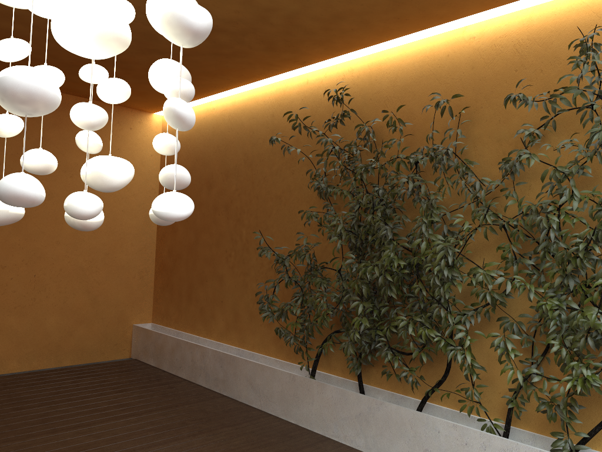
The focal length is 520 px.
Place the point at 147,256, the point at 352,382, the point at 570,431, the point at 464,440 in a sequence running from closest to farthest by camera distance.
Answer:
the point at 570,431, the point at 464,440, the point at 352,382, the point at 147,256

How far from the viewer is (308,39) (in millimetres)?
3924

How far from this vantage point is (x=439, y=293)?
3315 millimetres

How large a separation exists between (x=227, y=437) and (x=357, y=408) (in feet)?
3.22

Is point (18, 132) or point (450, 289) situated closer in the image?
point (18, 132)

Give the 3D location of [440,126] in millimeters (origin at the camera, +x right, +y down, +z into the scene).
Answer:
(984, -698, 3674)

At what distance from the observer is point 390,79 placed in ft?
13.2

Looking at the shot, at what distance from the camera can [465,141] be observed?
139 inches

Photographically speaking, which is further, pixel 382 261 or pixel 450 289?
pixel 382 261

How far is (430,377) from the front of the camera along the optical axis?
11.9 ft

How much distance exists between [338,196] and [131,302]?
328 centimetres

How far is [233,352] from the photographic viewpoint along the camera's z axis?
205 inches

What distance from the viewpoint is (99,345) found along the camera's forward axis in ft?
19.8

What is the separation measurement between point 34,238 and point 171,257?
58.3 inches

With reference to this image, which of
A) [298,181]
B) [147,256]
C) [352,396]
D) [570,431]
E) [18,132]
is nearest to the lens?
[18,132]

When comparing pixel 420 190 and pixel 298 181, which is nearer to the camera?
pixel 420 190

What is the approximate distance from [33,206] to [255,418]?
148 inches

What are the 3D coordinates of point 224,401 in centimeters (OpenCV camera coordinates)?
(-69, 158, 472)

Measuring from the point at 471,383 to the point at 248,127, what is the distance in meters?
3.26

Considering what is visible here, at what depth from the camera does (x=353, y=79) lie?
429 cm

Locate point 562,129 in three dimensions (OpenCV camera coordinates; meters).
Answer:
(1.55, -0.57, 3.08)

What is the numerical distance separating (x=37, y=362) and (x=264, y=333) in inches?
102

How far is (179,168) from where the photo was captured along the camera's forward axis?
4.06ft
